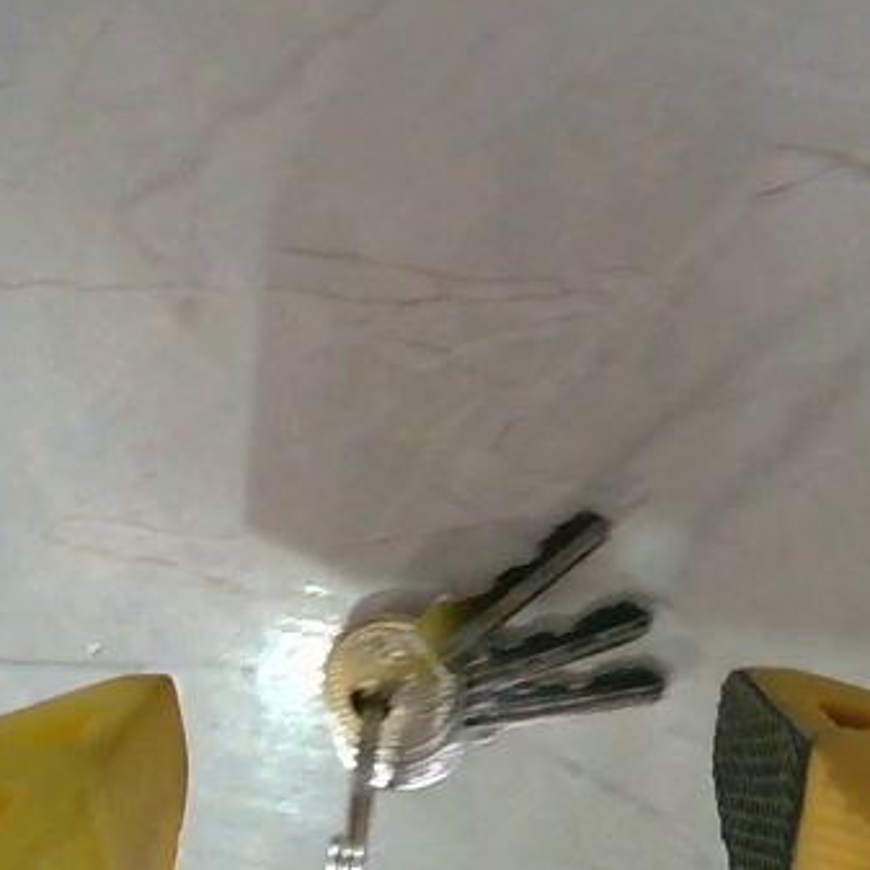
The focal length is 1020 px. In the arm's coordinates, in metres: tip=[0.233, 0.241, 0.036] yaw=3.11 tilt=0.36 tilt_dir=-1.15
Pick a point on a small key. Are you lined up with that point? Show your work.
Small key: pixel (354, 822)
Going straight down, the gripper lands at: (483, 625)
Gap right in the image ≈ -0.015 m
Gap up in the image ≈ -0.024 m
Image right, in the arm's axes = (cos(yaw), sin(yaw)) = (cos(3.11), sin(3.11)) = (-1.000, 0.032)
Image up, in the arm's axes = (-sin(yaw), cos(yaw)) = (-0.032, -1.000)
Move = gap right · image right + gap up · image up = -0.015 · (-1.000, 0.032) + (-0.024) · (-0.032, -1.000) = (0.016, 0.024) m
Target = tip + move = (0.233, 0.241) + (0.016, 0.024) = (0.249, 0.265) m
Distance to move = √(0.016² + 0.024²) = 0.029 m
Lined up (within 0.02 m)? 0.029 ≥ 0.02, so no
